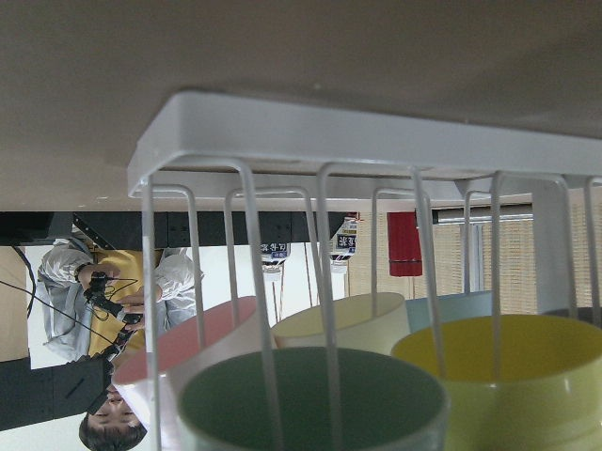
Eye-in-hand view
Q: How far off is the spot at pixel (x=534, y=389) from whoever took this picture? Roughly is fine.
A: About 0.13 m
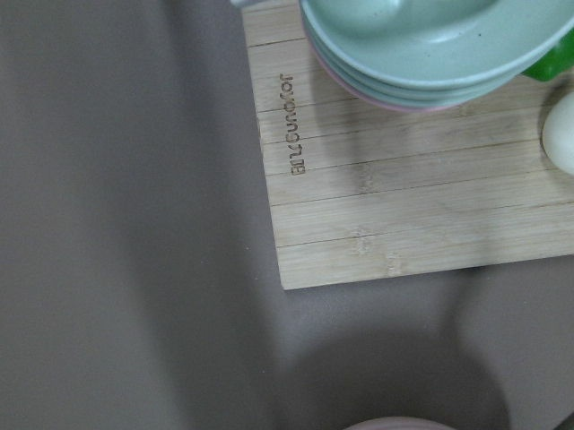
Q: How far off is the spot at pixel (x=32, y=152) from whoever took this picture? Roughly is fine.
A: About 0.32 m
